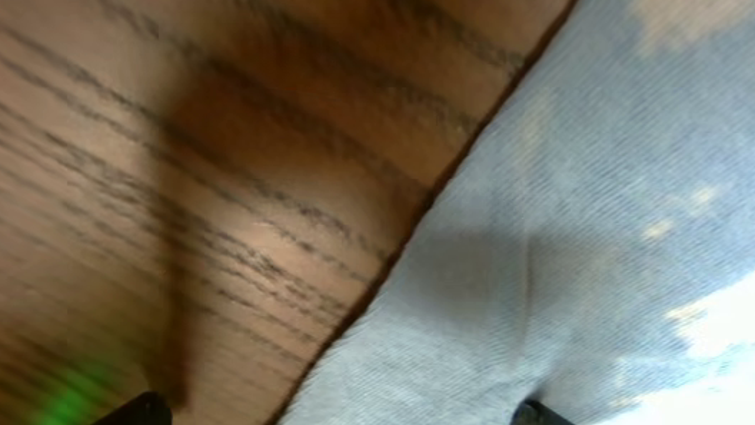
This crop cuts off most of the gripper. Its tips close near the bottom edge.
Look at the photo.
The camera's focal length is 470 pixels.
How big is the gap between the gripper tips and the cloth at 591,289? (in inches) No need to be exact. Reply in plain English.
Looks like 2 inches.
